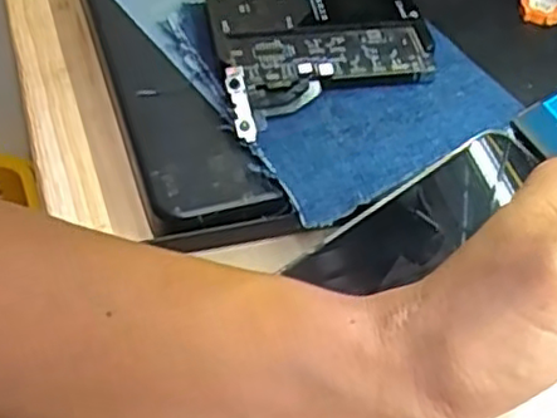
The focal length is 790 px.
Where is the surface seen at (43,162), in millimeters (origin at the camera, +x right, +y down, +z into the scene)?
(-110, -22, 379)

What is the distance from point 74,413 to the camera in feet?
0.843

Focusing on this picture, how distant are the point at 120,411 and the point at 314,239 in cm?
12.3

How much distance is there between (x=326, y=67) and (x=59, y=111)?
13.9 cm

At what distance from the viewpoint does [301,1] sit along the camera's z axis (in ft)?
1.319

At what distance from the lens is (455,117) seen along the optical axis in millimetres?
368

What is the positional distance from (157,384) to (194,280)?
34 millimetres

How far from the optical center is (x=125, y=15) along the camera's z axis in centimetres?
42.3

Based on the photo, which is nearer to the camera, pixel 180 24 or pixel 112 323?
pixel 112 323

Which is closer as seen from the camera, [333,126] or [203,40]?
[333,126]

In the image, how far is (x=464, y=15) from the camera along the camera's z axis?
451 millimetres

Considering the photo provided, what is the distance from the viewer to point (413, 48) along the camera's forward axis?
1.263 ft

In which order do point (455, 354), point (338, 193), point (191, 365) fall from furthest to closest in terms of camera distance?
point (338, 193) > point (191, 365) > point (455, 354)

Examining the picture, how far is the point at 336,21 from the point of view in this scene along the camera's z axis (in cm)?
39.6

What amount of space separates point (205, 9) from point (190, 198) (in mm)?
122

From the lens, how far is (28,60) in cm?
42.2

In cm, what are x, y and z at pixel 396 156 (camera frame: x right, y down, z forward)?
(5.3, -2.3, 35.1)

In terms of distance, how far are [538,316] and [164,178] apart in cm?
18.9

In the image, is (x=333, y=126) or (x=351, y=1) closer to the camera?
(x=333, y=126)

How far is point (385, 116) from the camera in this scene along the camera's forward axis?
36.8cm

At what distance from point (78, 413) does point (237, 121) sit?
0.503ft

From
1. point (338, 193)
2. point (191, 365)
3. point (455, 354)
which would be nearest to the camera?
point (455, 354)

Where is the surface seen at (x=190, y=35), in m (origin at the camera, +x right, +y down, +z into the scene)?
(-0.044, -0.086, 0.402)
